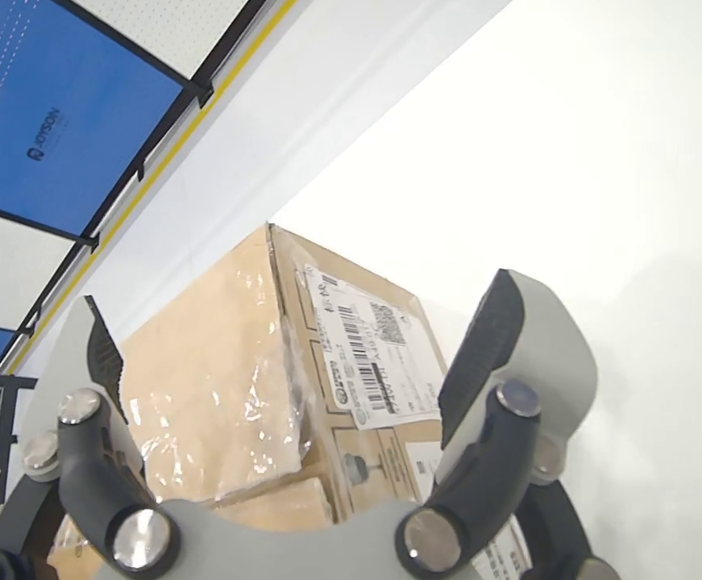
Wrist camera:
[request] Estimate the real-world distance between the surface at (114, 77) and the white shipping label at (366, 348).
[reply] 2.356m
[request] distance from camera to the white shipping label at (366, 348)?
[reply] 0.220m
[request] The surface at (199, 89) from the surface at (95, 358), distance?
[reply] 2.435m
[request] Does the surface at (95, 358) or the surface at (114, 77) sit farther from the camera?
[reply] the surface at (114, 77)
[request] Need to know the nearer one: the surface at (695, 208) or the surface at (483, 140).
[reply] the surface at (695, 208)
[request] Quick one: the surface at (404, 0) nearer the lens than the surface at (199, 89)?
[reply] yes
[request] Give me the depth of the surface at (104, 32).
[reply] 1.633m
